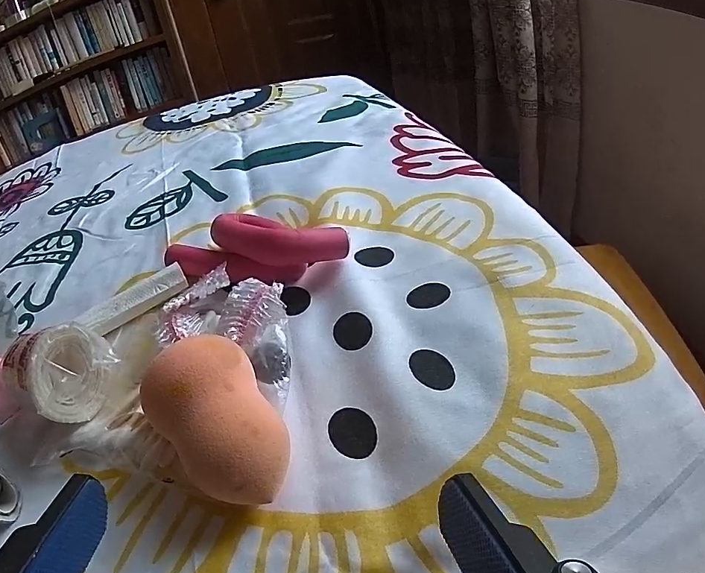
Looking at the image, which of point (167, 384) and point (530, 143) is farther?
point (530, 143)

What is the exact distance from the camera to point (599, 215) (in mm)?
1168

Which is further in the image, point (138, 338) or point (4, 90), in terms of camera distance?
point (4, 90)

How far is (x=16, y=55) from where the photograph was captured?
3.845 ft

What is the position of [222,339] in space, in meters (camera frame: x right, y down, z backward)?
(-0.041, 0.016, -0.139)

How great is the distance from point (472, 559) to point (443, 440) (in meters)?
0.05

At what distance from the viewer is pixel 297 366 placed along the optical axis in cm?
17.5

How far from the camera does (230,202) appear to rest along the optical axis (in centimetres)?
29.0

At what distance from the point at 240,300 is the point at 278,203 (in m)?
0.12

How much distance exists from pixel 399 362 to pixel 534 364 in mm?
52

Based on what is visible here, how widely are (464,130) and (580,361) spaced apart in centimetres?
148.4

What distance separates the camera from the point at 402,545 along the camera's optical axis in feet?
0.38

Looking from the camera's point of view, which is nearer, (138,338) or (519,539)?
(519,539)

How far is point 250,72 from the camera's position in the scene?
1.65 metres

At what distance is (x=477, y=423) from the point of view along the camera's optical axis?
146mm

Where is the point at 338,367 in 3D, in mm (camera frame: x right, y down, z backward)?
(-5, 31, -172)

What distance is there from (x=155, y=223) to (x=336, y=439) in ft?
0.68

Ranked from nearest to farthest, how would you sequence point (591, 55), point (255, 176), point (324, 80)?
point (255, 176)
point (324, 80)
point (591, 55)

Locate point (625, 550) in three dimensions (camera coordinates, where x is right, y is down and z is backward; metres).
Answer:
(0.087, 0.073, -0.104)

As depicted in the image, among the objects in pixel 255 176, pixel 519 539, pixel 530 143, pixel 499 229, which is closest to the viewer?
pixel 519 539

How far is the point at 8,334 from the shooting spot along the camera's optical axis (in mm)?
212

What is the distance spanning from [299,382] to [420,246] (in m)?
0.10

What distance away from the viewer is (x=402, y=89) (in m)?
1.63
